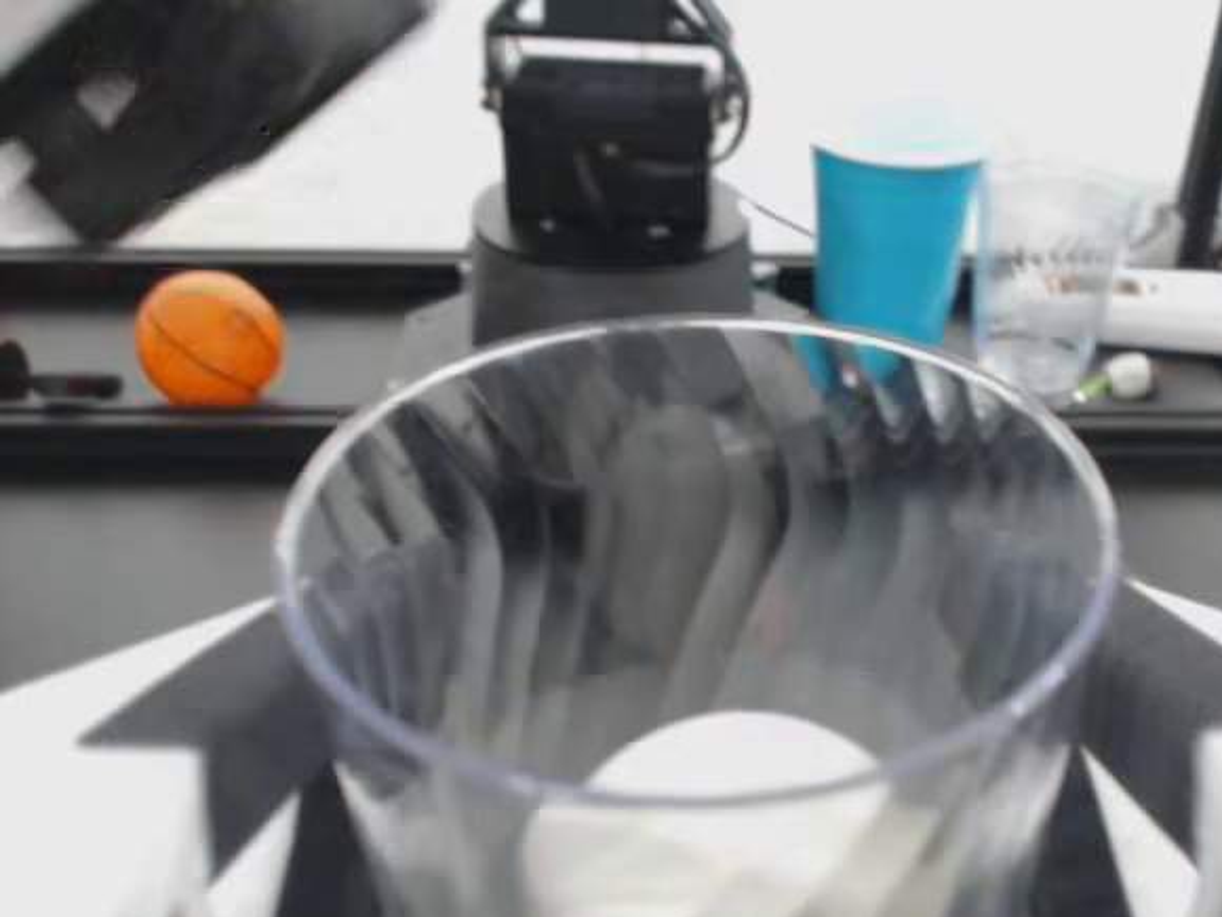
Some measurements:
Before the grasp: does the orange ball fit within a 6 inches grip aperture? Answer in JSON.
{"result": true}
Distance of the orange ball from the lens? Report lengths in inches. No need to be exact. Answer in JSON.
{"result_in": 23}
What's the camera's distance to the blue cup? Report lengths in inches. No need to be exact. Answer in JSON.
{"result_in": 24}
